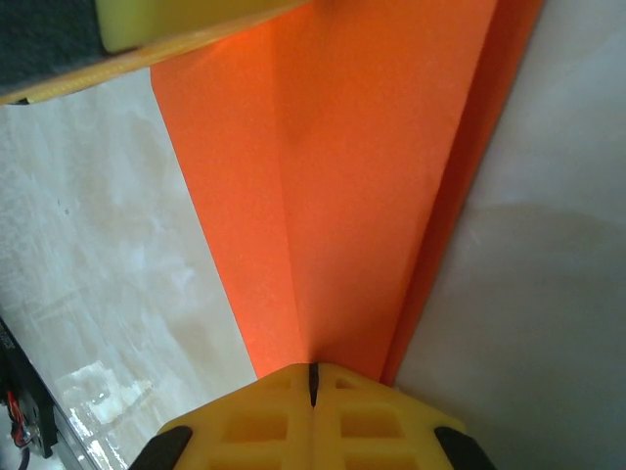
To center the paper at <381, 166> on the tool axis, the gripper moves 1.2 cm right and 5.4 cm up.
